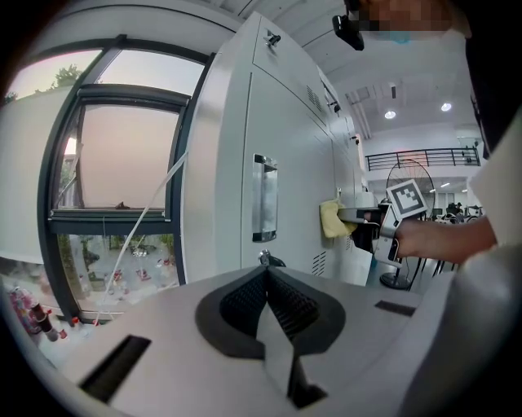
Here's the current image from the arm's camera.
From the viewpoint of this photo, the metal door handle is 6.1 inches away.
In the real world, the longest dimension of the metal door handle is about 4.3 inches.
